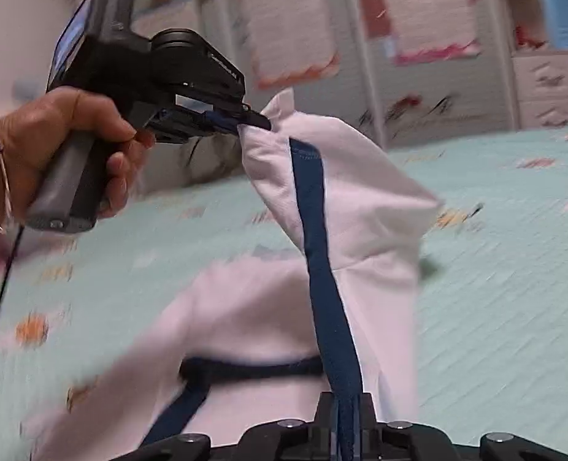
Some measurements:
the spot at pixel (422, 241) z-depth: 524 millimetres
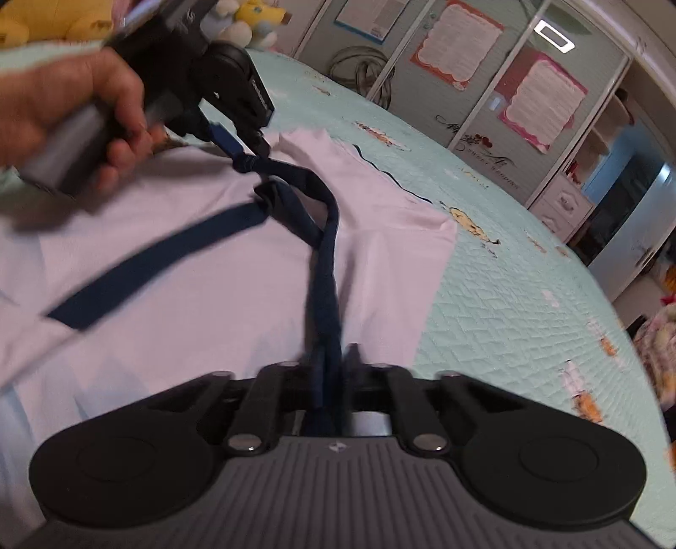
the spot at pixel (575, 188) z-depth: 1702 millimetres
